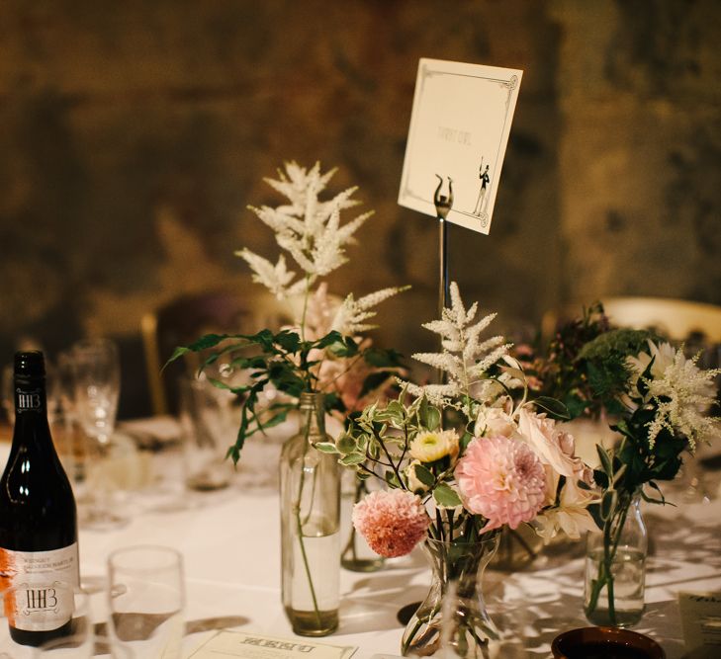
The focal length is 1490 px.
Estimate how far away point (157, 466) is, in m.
2.00
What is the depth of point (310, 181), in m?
1.54
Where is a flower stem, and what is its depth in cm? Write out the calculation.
Position in the image: (301, 523)
Edges: (309, 410), (318, 627)
Size in pixels = √((318 − 309)² + (627 − 410)²) = 217 px
Real size ≈ 21.8 cm
Distance from the camera = focal length × real size ÷ size in pixels = 1490 × 21.8 ÷ 217 = 149.7 cm
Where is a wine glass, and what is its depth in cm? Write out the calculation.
Position in the image: (97, 426)
Edges: (95, 339), (101, 527)
Size in pixels = √((101 − 95)² + (527 − 339)²) = 188 px
Real size ≈ 24.1 cm
Distance from the camera = focal length × real size ÷ size in pixels = 1490 × 24.1 ÷ 188 = 191.0 cm
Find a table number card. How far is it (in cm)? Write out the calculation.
Position in the image: (458, 138)
Edges: (448, 219), (470, 65)
Size in pixels = √((470 − 448)² + (219 − 65)²) = 156 px
Real size ≈ 15.7 cm
Distance from the camera = focal length × real size ÷ size in pixels = 1490 × 15.7 ÷ 156 = 150.0 cm
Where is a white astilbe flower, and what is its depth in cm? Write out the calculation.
Position in the image: (305, 229)
Edges: (280, 297), (332, 169)
Size in pixels = √((332 − 280)² + (297 − 169)²) = 138 px
Real size ≈ 14.2 cm
Distance from the camera = focal length × real size ÷ size in pixels = 1490 × 14.2 ÷ 138 = 153.3 cm
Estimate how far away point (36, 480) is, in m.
1.56
